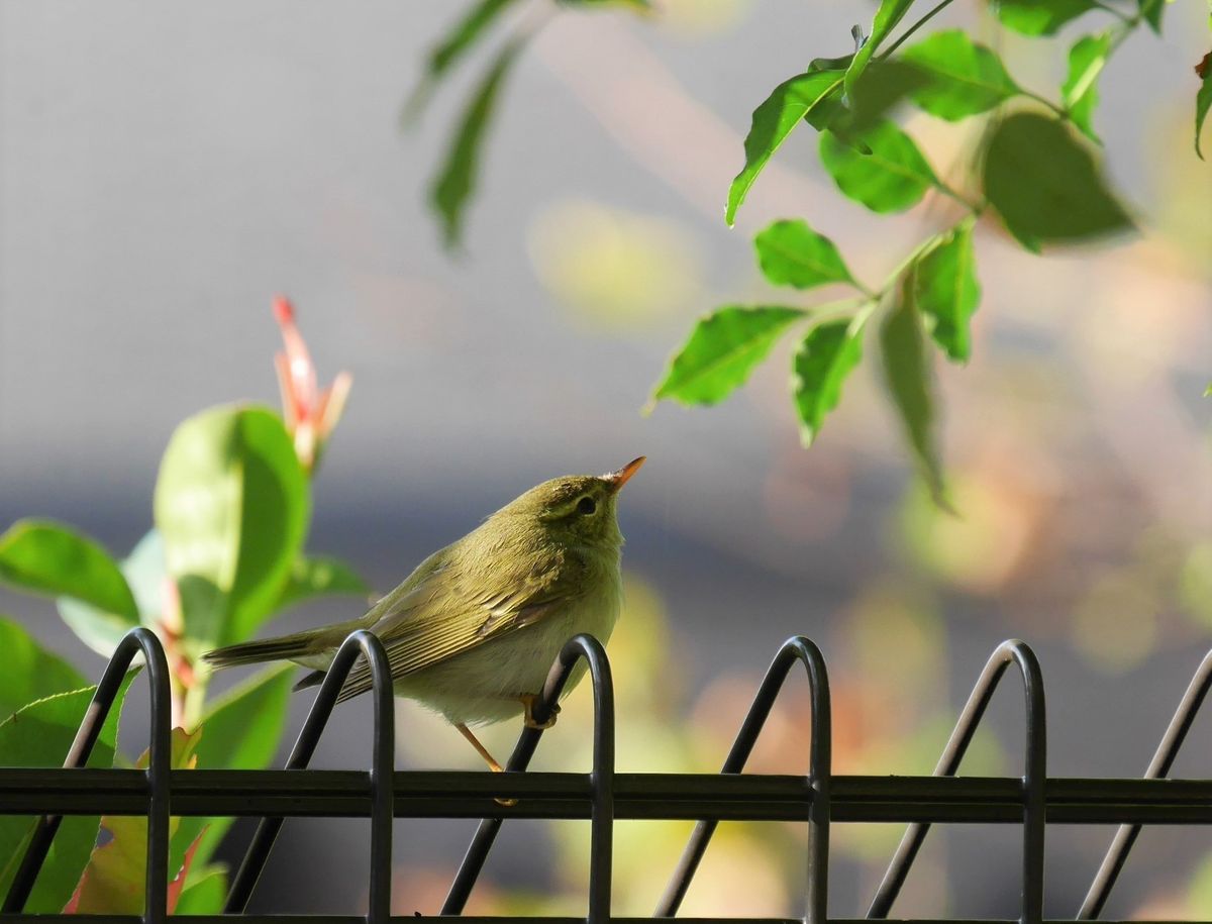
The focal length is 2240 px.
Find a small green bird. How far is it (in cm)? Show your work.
Position in the image: (486, 609)
Endpoints: (213, 668), (620, 539)
Span in pixels = √((620 - 213)² + (668 - 539)²) = 427 px
Actual span ≈ 11.9 cm
Depth = focal length × actual span / span in pixels = 2240 × 11.9 / 427 = 62.4 cm
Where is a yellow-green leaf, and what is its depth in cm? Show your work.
Position in the image: (723, 351)
Endpoints: (653, 400), (798, 308)
Span in pixels = √((798 - 653)² + (400 - 308)²) = 172 px
Actual span ≈ 3.5 cm
Depth = focal length × actual span / span in pixels = 2240 × 3.5 / 172 = 45.6 cm
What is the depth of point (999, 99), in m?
0.43
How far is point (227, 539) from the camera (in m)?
0.46
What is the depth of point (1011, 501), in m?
0.92
